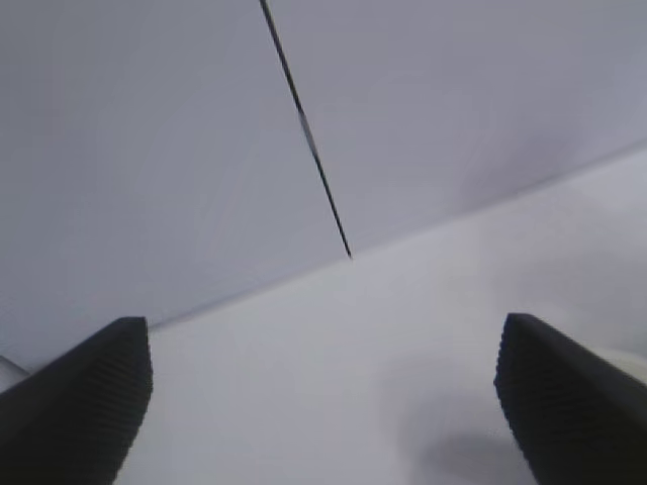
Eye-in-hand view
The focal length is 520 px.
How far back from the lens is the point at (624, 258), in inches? 19.1
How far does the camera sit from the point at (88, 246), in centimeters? 46.0
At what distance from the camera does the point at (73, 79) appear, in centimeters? 34.6
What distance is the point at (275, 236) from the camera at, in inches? 20.3
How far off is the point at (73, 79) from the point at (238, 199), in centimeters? 16.5
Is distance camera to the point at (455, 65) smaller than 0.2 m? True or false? False
